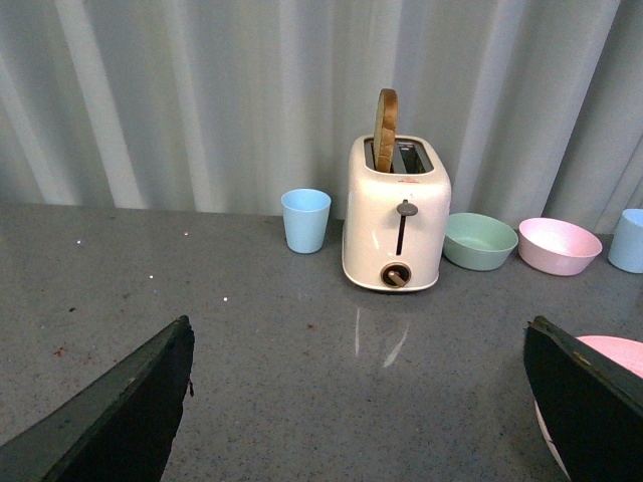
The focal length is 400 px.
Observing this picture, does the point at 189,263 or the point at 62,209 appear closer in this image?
the point at 189,263

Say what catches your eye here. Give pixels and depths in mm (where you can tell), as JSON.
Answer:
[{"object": "pink plate", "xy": [619, 354]}, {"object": "grey bench", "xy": [251, 340], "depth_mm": 478}]

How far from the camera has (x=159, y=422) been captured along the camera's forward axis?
82mm

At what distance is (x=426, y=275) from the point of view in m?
0.538

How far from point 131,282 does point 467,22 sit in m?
0.612

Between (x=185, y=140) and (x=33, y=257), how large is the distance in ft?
0.979

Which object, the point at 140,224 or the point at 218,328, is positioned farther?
the point at 140,224

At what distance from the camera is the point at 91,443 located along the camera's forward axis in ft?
0.201

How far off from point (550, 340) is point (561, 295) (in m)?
0.569

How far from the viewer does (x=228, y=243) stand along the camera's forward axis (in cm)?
66.4

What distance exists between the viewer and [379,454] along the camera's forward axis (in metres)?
0.361

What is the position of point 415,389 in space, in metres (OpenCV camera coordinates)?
(0.100, 0.151, 0.425)

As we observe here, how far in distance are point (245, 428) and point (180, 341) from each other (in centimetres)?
32.9

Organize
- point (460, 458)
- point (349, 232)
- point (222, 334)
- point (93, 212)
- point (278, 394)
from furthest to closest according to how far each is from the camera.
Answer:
1. point (93, 212)
2. point (349, 232)
3. point (222, 334)
4. point (278, 394)
5. point (460, 458)

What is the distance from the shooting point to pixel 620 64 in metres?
0.581

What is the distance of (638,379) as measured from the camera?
7.5 centimetres

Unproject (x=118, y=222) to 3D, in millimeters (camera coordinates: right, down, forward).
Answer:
(-365, -44, 716)

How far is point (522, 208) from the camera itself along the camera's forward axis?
0.704m
